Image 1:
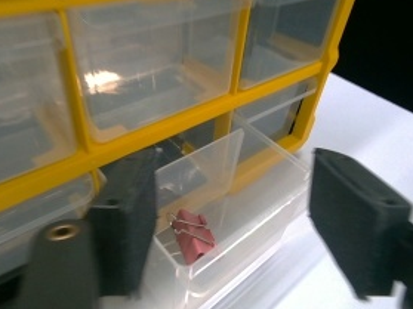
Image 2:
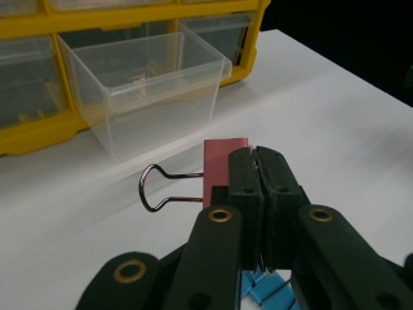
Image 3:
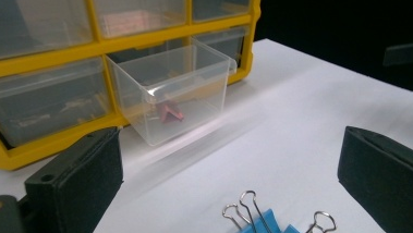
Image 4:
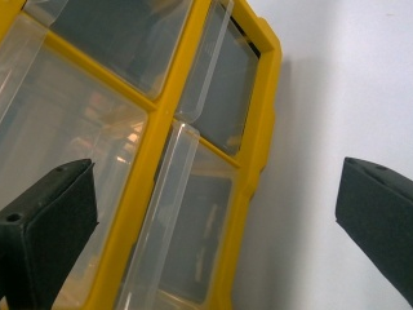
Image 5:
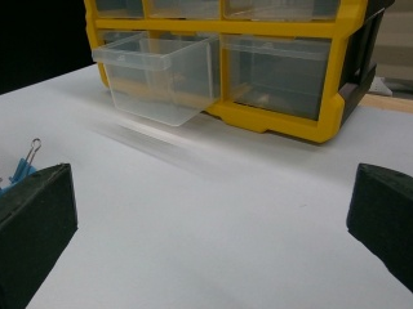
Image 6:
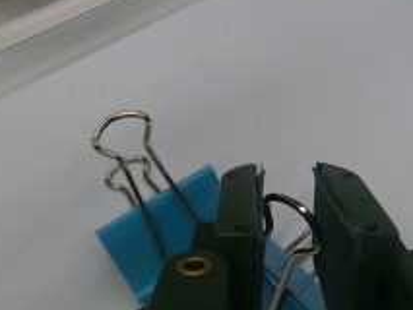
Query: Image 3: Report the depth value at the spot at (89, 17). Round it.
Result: Around 24 cm.
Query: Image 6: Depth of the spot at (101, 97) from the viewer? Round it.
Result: The depth is 19 cm.
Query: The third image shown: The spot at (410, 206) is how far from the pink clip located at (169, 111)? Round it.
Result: I'd say 22 cm.
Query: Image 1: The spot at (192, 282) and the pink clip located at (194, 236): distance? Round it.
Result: Looks like 9 cm.
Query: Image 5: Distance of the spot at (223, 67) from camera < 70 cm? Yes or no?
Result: yes
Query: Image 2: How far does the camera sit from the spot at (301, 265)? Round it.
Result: 7 cm from the camera.
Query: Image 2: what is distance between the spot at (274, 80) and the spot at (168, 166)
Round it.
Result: Straight line: 25 cm.
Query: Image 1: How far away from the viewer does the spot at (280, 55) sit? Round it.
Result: 27 cm, roughly.
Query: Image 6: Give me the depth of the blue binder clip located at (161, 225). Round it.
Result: The camera is 14 cm from the blue binder clip located at (161, 225).
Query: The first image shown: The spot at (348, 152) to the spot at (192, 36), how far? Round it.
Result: Estimated: 29 cm.
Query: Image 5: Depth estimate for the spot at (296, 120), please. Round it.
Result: Approximately 30 cm.
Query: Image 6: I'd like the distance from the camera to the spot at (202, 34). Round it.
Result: About 21 cm.
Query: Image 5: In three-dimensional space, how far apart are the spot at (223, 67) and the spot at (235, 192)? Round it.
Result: About 16 cm, straight-line.
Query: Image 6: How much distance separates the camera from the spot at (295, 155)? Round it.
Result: It's roughly 17 cm from the lens.
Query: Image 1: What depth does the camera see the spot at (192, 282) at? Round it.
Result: Approximately 16 cm.
